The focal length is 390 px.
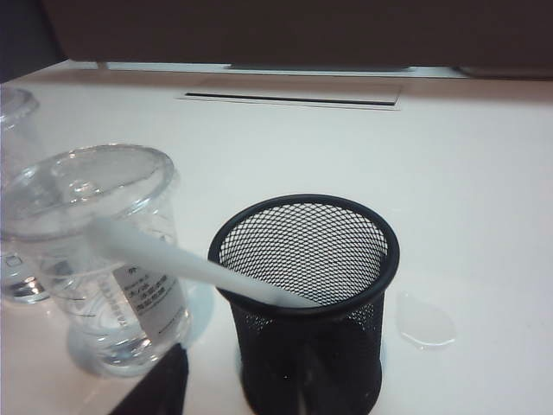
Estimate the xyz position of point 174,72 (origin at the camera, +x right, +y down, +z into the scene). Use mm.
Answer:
(-236, -295, 868)

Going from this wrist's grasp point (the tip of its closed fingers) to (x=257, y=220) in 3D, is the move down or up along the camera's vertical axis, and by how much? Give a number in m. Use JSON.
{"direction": "up", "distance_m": 0.029}

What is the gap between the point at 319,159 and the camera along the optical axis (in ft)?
1.557

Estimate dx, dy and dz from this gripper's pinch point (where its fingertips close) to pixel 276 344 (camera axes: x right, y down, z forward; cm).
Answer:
(0.7, 2.6, 8.4)

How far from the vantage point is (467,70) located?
659mm

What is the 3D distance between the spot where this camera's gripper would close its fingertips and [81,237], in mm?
118

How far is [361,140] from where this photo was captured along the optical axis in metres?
0.508

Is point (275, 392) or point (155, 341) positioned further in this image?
point (155, 341)

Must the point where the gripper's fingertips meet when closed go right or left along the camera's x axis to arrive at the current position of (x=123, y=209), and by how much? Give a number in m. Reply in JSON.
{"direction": "left", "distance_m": 0.067}

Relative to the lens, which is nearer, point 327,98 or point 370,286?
point 370,286

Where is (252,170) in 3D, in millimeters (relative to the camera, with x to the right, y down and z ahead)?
(-34, -42, 466)

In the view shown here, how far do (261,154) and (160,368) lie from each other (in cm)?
42.6

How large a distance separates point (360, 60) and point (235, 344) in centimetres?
59.1

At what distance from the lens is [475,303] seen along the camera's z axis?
277mm

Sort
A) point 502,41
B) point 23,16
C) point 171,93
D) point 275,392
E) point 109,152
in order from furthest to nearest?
point 23,16, point 171,93, point 502,41, point 109,152, point 275,392

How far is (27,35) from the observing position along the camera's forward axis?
95.6 cm

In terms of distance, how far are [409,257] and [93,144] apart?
47.1 cm

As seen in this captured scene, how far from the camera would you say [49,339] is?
282 millimetres

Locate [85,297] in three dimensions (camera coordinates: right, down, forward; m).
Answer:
(-0.100, 0.047, 0.202)

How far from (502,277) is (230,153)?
339mm

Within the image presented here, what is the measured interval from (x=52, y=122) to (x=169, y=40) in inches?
11.44

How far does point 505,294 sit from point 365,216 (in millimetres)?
148

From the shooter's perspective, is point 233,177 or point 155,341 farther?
point 233,177

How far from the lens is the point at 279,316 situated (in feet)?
0.540

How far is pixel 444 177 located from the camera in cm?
41.7

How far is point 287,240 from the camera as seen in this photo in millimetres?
236

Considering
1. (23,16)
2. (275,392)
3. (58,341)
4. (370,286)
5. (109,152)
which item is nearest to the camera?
(370,286)
